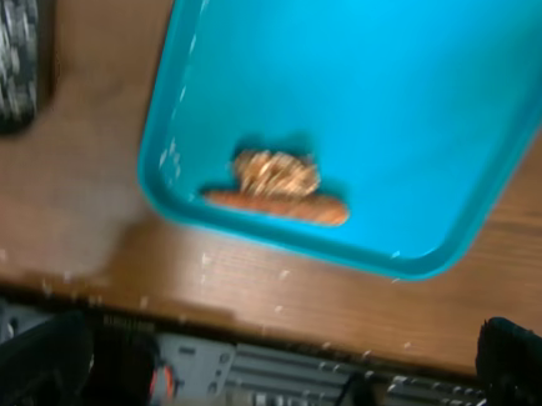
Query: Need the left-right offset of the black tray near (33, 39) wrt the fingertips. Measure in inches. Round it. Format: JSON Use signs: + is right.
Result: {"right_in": -7}
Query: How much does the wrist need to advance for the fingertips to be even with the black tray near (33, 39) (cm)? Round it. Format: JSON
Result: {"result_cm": 22}
